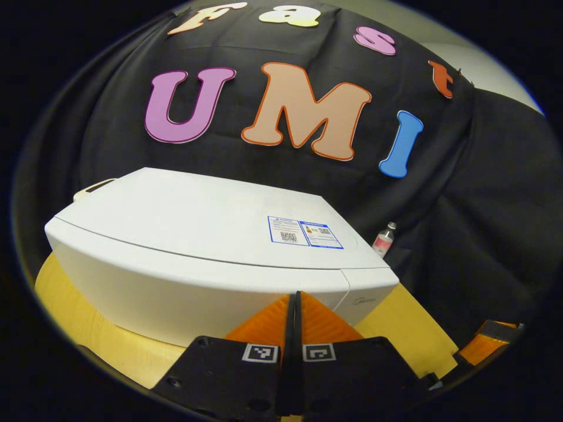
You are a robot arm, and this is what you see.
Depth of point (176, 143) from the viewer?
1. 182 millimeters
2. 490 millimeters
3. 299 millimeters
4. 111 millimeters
2
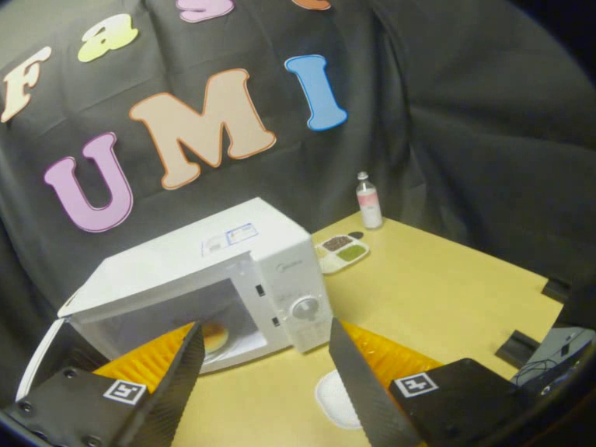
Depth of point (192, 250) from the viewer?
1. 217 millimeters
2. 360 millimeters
2
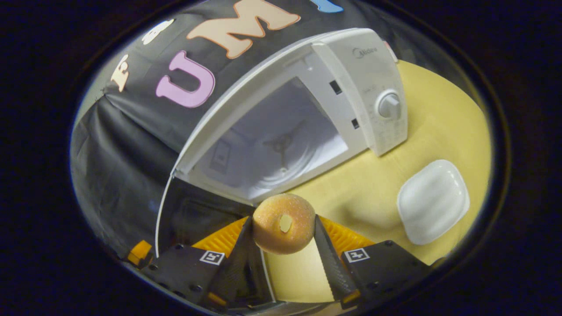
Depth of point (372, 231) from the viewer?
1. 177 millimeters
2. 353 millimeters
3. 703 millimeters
1
